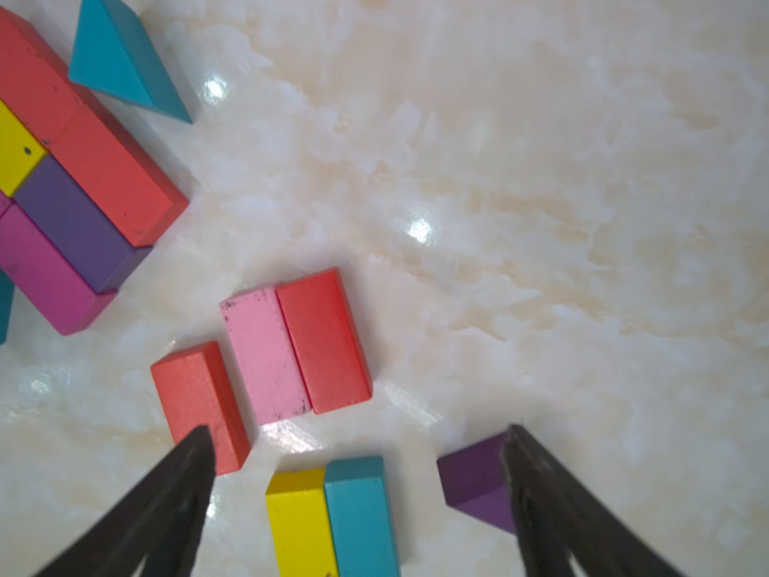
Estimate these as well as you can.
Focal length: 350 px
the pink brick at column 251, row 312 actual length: 6.0cm.
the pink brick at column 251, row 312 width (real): 2.8cm.
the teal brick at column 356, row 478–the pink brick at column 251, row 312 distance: 9.1cm.
